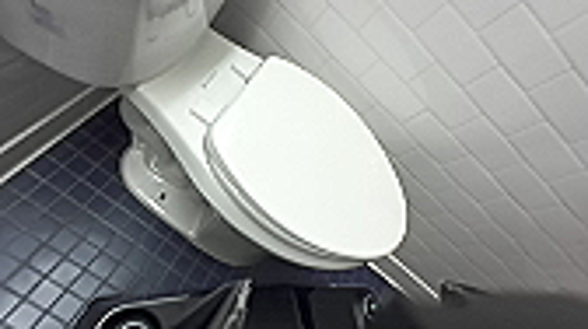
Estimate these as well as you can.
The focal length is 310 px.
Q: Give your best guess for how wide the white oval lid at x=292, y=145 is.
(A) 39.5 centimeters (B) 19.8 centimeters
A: (A)
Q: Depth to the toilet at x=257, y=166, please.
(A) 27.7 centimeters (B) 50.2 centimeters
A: (B)
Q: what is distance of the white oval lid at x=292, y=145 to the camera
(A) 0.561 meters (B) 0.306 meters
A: (A)
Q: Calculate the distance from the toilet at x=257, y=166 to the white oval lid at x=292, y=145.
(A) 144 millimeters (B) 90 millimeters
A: (B)
